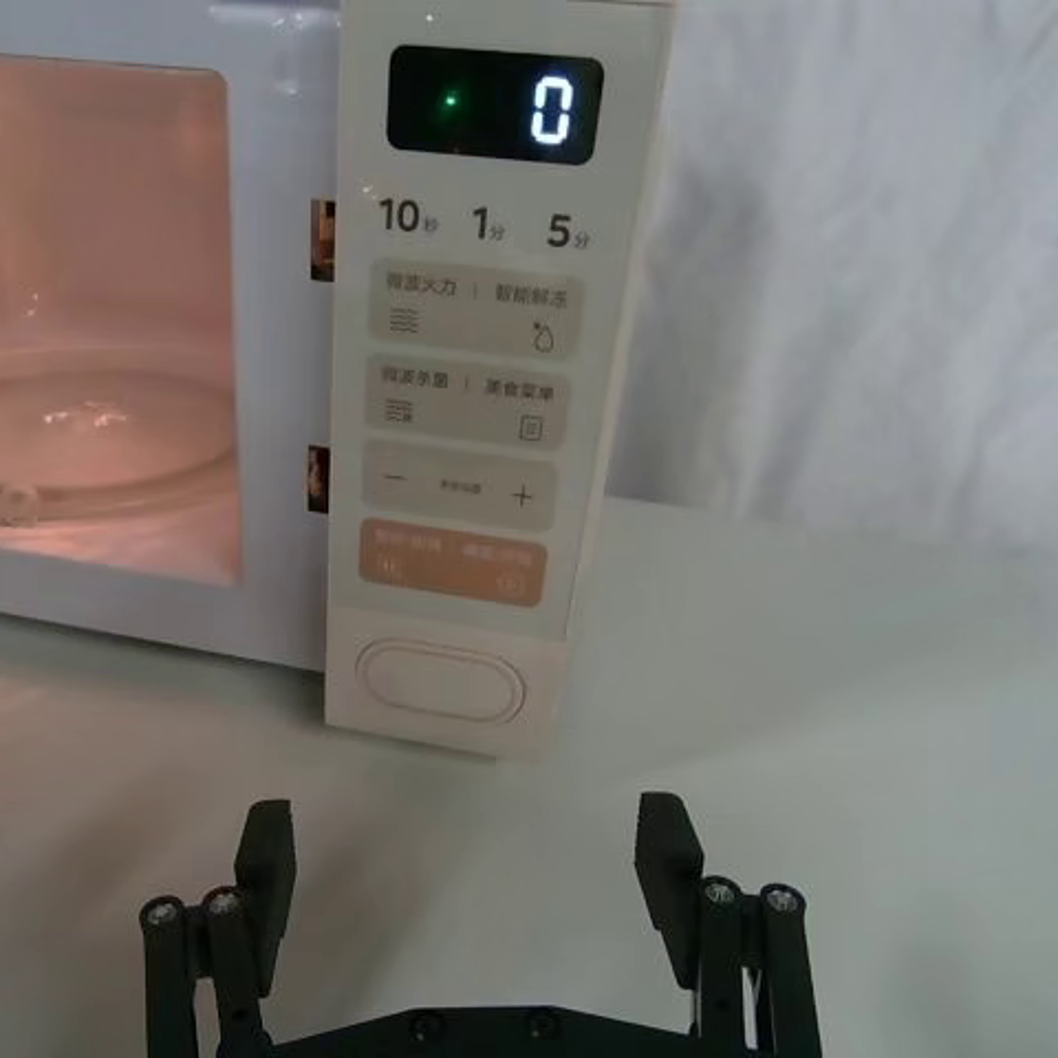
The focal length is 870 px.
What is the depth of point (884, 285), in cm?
53.8
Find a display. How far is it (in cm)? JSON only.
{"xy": [494, 104], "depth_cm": 21.3}
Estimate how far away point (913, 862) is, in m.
0.293
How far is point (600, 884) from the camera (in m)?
0.276
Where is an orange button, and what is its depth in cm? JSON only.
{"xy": [452, 565], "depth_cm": 27.3}
